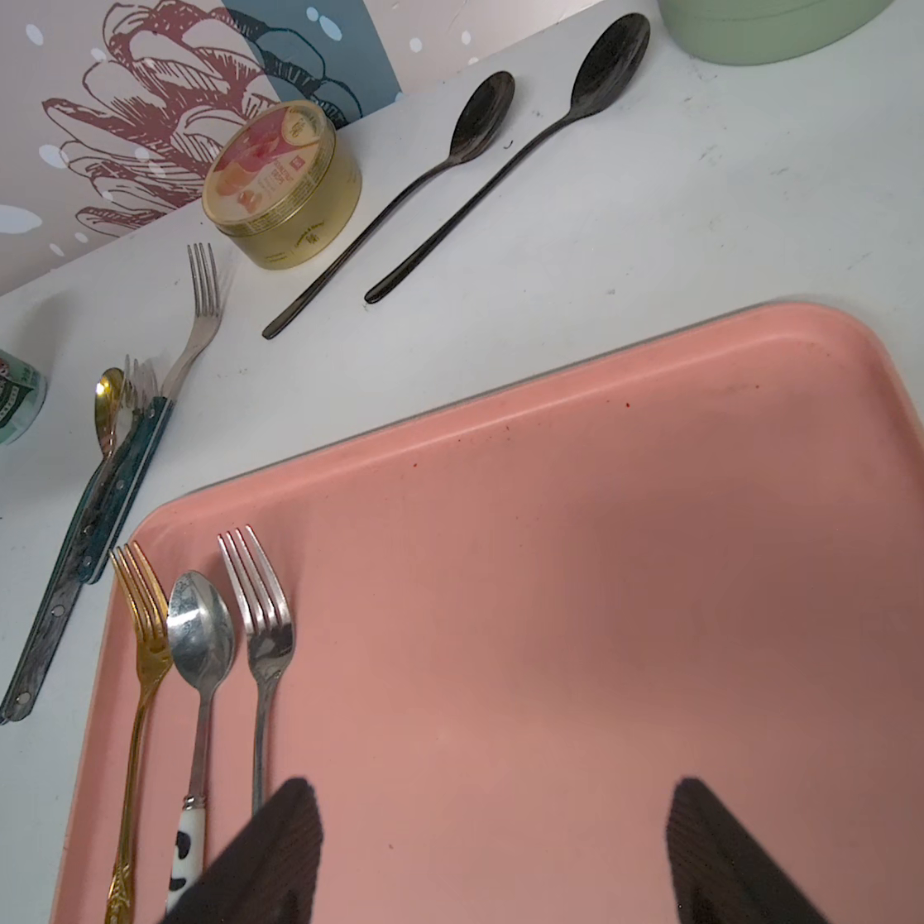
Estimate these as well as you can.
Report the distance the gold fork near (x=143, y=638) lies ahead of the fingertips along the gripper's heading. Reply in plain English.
The gripper's remaining advance to be level with the gold fork near (x=143, y=638) is 16.5 centimeters.
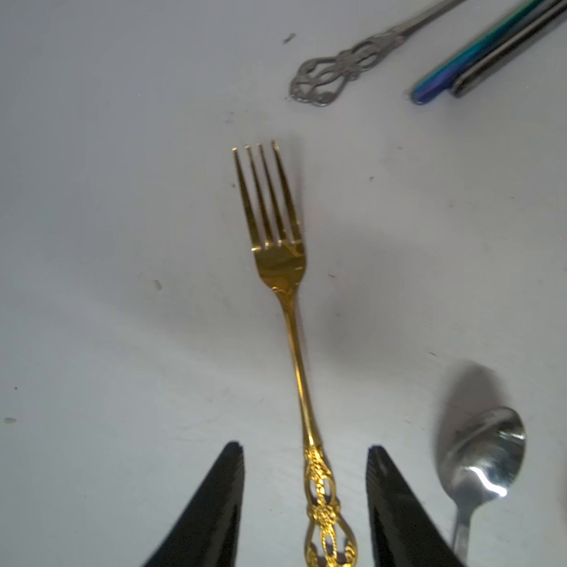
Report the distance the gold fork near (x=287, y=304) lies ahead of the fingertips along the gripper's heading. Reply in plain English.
The gripper's remaining advance to be level with the gold fork near (x=287, y=304) is 7.9 centimeters.
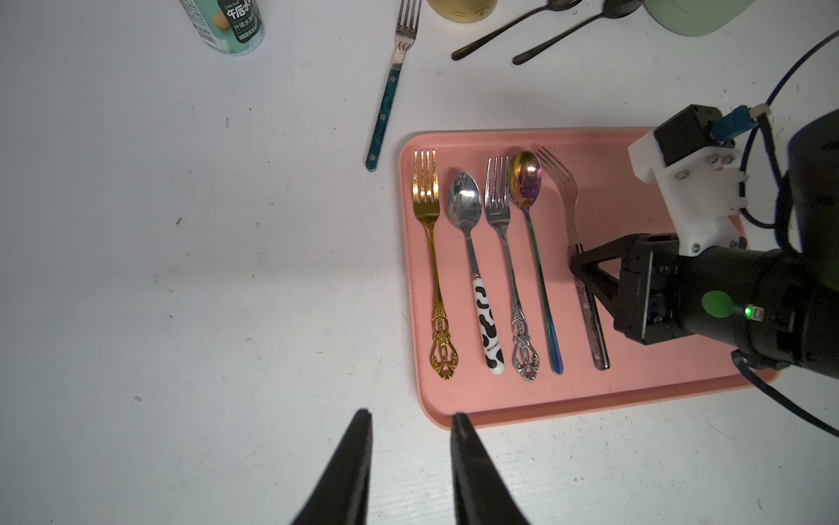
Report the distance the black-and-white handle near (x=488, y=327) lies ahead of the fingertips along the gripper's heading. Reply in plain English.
The gripper's remaining advance to be level with the black-and-white handle near (x=488, y=327) is 15.3 centimeters.
